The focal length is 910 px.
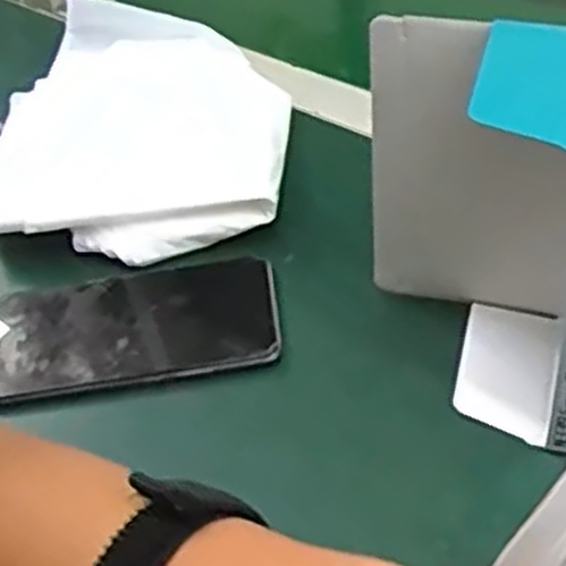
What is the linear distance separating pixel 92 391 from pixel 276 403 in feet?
0.311

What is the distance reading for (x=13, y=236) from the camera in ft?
1.806

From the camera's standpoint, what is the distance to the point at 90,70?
2.045 feet

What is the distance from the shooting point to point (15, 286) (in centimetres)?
53.5

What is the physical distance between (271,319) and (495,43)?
200mm

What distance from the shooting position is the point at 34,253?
0.551 meters

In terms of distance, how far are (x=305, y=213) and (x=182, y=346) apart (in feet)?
0.396

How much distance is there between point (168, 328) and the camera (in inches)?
19.69

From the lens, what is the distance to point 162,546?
24.4 cm

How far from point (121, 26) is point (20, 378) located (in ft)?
0.920

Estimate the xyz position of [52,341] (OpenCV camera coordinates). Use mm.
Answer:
(-125, 32, 499)

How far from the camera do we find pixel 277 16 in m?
1.342

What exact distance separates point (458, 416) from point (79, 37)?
1.243 feet

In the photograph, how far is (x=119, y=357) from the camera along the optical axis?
0.491 m

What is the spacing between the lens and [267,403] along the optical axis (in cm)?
46.9

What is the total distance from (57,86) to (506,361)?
35.7 centimetres

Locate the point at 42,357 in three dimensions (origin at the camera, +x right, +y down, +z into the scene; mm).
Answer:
(-128, 40, 491)

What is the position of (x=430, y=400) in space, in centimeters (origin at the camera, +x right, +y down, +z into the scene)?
(7.3, 5.8, 45.2)
